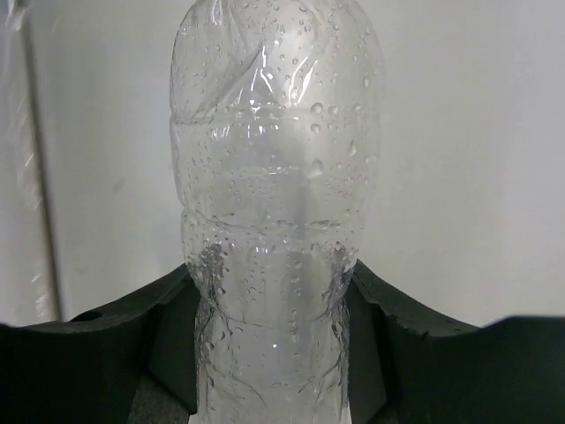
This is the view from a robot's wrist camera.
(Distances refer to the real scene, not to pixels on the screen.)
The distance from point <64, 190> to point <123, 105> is 7.0 cm.
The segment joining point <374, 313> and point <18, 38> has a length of 26.9 cm.
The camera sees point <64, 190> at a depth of 23.0 cm.
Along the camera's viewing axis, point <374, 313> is 8.2 cm out.
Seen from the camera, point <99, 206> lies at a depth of 23.3 cm.
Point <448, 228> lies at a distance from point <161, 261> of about 20.6 cm.
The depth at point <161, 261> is 24.0 cm.
